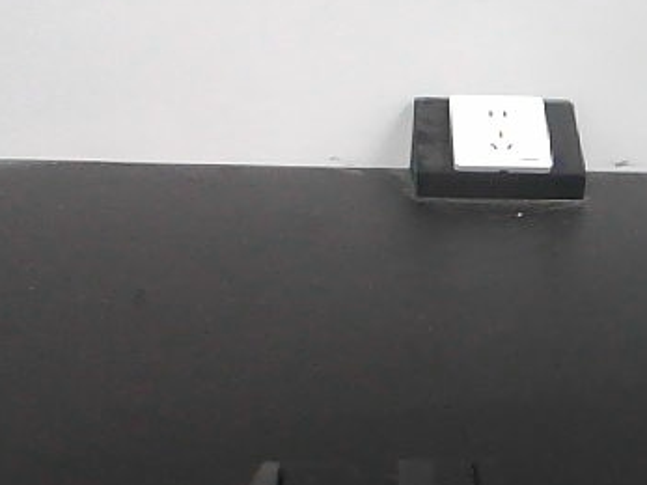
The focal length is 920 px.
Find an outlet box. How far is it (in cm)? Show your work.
Position in the image: (500, 129)
Edges: (452, 134), (547, 134)
Size in pixels = 547 - 452 = 95 px
Physical size ~ 8.4 cm
Distance from the camera = focal length * physical size / size in pixels = 920 * 8.4 / 95 = 81.3 cm
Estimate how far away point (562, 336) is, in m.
0.56
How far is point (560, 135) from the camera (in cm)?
81.0
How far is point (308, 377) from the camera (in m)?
0.51
